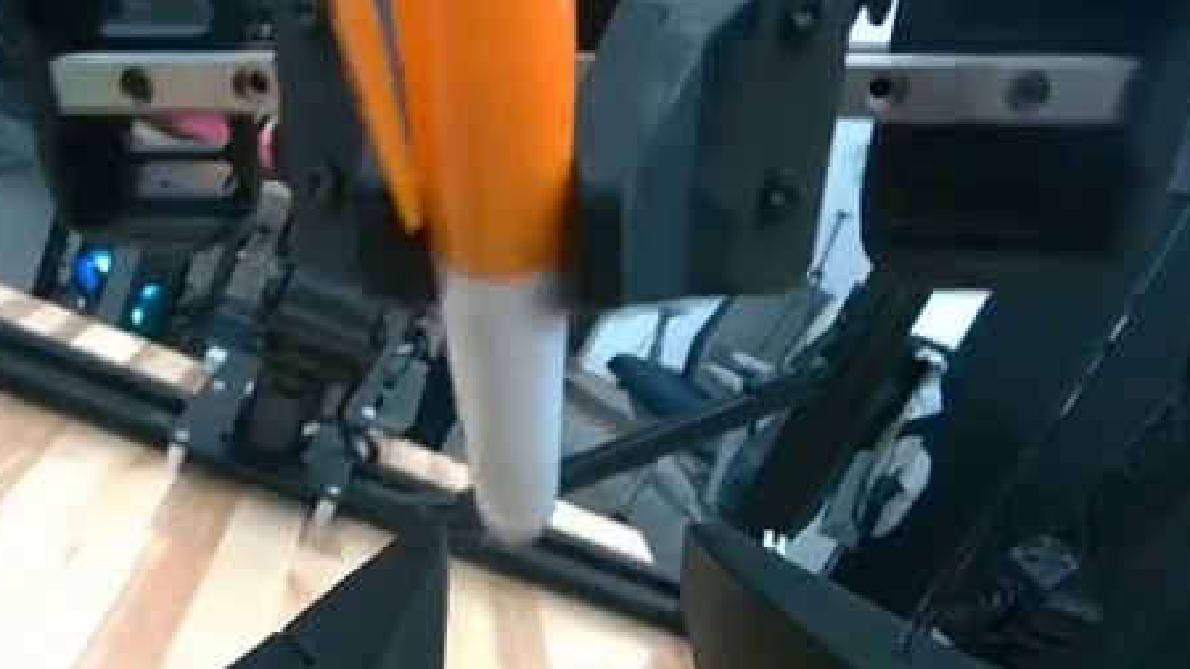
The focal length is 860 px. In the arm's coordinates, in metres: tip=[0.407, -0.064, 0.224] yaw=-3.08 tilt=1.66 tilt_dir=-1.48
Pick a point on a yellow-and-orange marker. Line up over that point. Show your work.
Yellow-and-orange marker: pixel (456, 38)
Going straight down, the gripper lands at: (574, 567)
Offset right in the picture ≈ -0.033 m
Offset up in the picture ≈ -0.040 m, after correcting for the viewing angle (in raw pixels, the point is above the landing spot)
Picture right, in the arm's axes = (cos(yaw), sin(yaw)) = (cos(-3.08), sin(-3.08)) = (-0.998, -0.062)
Picture up, in the arm's axes = (-sin(yaw), cos(yaw)) = (0.062, -0.998)
Move = offset right · picture right + offset up · picture up = -0.033 · (-0.998, -0.062) + (-0.040) · (0.062, -0.998) = (0.030, 0.042) m
Goal = tip + move = (0.407, -0.064) + (0.030, 0.042) = (0.437, -0.022) m
Distance to move = √(0.030² + 0.042²) = 0.052 m
Lined up to begin with (within 0.02 m)? 0.052 ≥ 0.02, so no
